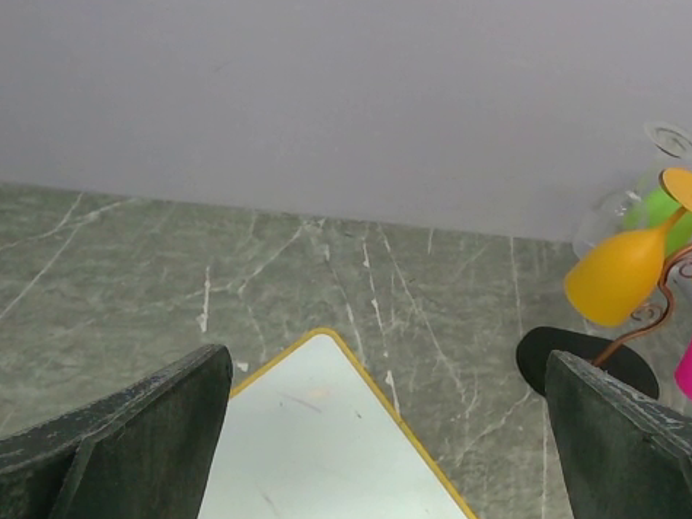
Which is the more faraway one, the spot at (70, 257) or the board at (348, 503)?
the spot at (70, 257)
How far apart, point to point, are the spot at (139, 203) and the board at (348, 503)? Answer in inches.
20.1 in
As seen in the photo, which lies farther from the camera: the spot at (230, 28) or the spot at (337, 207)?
the spot at (337, 207)
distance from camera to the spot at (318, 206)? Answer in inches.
34.0 in
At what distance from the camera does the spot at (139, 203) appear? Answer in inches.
31.5 in
